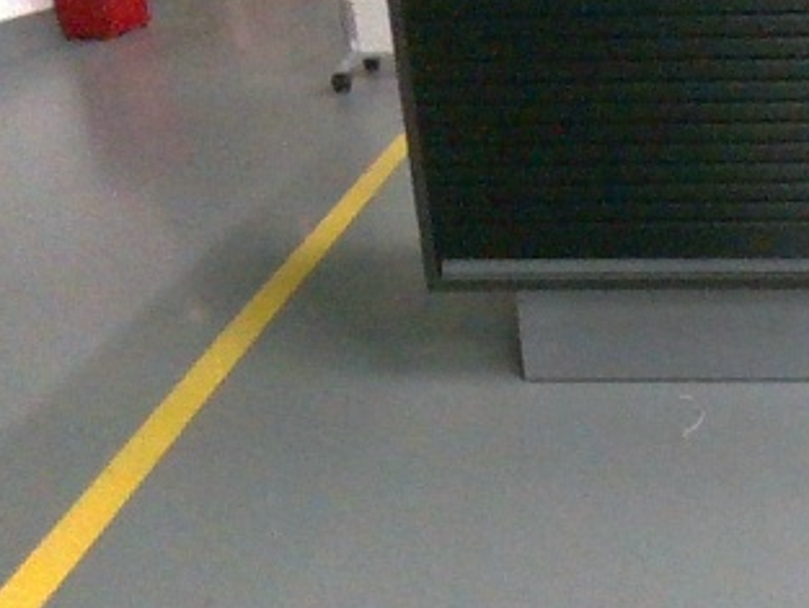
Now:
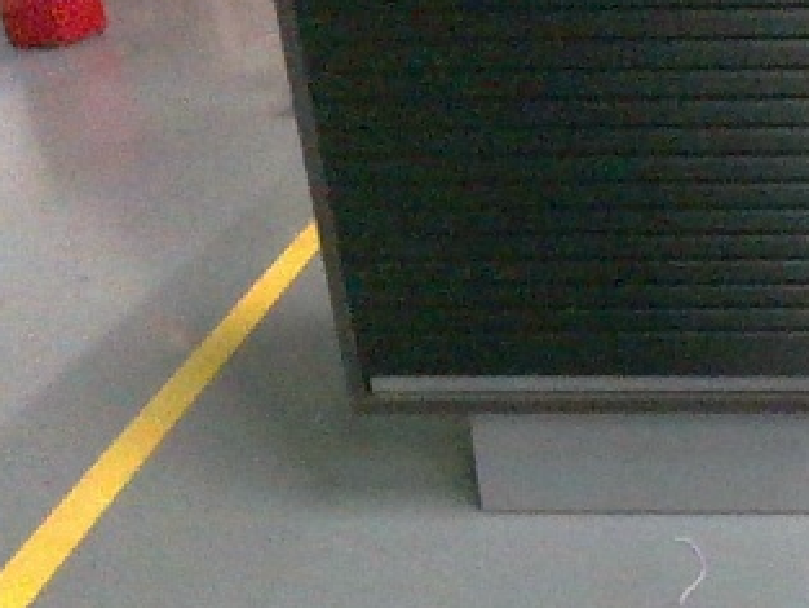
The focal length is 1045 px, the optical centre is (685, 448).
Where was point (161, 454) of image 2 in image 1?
[254, 351]
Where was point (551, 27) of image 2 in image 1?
out of view
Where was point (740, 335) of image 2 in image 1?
[742, 223]
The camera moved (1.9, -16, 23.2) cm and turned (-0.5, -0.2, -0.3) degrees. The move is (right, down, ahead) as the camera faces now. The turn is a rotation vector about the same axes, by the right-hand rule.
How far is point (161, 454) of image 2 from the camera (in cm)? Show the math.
Match in image 1: (254, 351)
Lens distortion: small
With the camera's turn undone = (254, 351) rotated by (0.5, 0.2, 0.3) degrees = (258, 340)
Shift in y = 340 - 454 = -114 px
Pixels from centre = 340 - 448 = -108 px
Depth = (focal length * move down - pixels from centre * move ahead) / shift = (1045 * (-16) - (-108) * 23.2) / (-114) = (-16720 - (-2505.6)) / (-114) = -14214.4 / (-114) = 124.7 cm
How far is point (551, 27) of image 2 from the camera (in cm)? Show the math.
Match in image 1: out of view, so can't triangulate
Depth by eye ~ 79.7 cm
